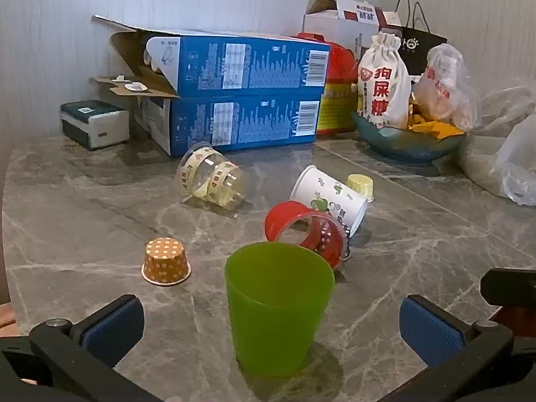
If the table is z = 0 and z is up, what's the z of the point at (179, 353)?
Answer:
0.0 cm
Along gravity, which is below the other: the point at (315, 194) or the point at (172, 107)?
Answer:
the point at (315, 194)
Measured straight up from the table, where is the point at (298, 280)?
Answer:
6.6 cm
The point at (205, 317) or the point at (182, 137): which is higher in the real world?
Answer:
the point at (182, 137)
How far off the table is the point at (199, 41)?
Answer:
20.0 cm
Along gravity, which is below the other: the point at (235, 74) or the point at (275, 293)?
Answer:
the point at (275, 293)
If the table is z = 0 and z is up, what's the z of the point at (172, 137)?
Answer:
3.7 cm
